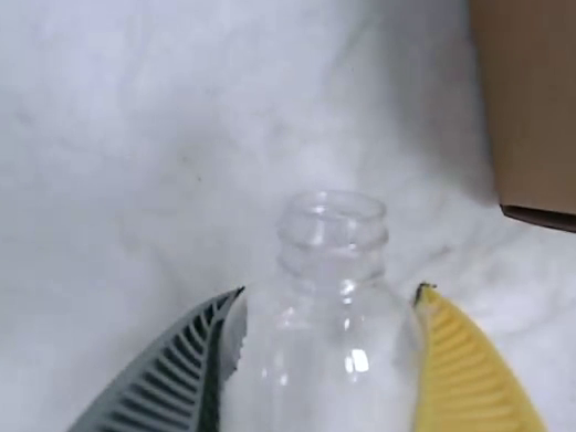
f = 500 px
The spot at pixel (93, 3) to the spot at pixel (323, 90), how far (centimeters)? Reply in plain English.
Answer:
The distance from the spot at pixel (93, 3) to the spot at pixel (323, 90) is 7.1 cm.
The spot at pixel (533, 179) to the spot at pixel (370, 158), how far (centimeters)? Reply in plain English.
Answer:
The distance from the spot at pixel (533, 179) to the spot at pixel (370, 158) is 4.6 cm.
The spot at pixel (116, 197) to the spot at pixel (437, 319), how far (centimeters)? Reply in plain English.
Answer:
The distance from the spot at pixel (116, 197) to the spot at pixel (437, 319) is 9.6 cm.
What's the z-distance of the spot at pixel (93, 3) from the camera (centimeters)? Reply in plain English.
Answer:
The spot at pixel (93, 3) lies at roughly 14.7 cm from the camera.
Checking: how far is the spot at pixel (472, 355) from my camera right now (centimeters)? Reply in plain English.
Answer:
Relative to the camera, the spot at pixel (472, 355) sits at a depth of 10.1 cm.
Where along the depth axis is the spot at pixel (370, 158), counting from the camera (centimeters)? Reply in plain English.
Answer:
The camera is separated from the spot at pixel (370, 158) by 15.2 cm.
